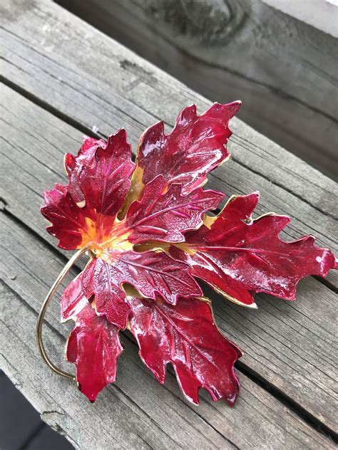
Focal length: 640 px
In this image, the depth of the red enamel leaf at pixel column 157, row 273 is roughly 5.4 inches.
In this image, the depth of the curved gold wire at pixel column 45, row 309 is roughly 5.4 inches.
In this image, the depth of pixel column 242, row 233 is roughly 5.6 inches.
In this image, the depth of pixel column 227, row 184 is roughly 6.5 inches.
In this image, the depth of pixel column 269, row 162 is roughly 6.6 inches.
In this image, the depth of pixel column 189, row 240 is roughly 5.7 inches.
